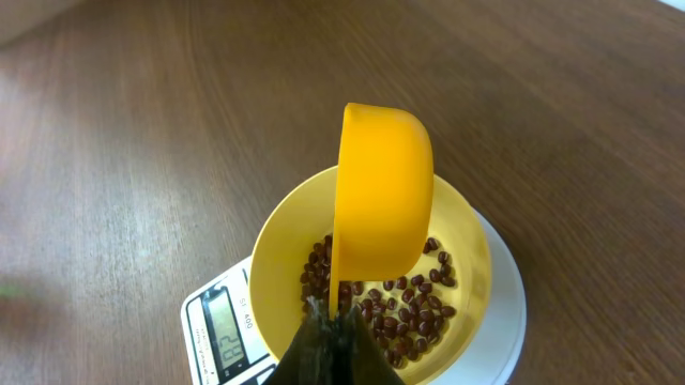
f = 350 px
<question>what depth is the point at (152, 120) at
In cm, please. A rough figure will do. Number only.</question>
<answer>42</answer>
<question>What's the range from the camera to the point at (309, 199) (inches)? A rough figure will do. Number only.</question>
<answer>8</answer>
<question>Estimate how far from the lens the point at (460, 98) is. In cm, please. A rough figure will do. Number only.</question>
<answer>31</answer>
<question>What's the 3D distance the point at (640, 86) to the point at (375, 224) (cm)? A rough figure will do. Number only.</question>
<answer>30</answer>
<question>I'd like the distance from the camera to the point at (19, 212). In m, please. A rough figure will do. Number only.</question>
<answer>0.40</answer>
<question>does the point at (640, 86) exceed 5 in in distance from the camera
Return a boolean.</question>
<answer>true</answer>
